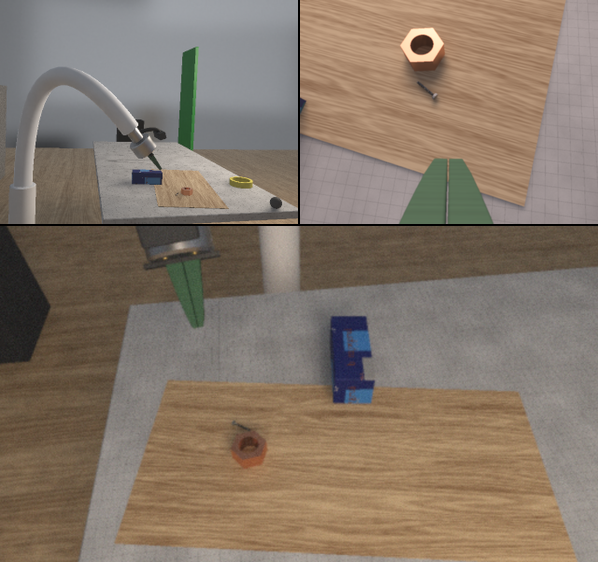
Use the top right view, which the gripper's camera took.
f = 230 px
What's the depth to the nut at (x=423, y=40)?
Options: 43 cm | 14 cm | 24 cm
24 cm
What's the depth to pixel (x=522, y=3)?
Options: 14 cm | 49 cm | 26 cm | 8 cm
26 cm
What's the depth to the bolt at (x=428, y=91)?
Options: 104 cm | 23 cm | 49 cm | 11 cm
23 cm
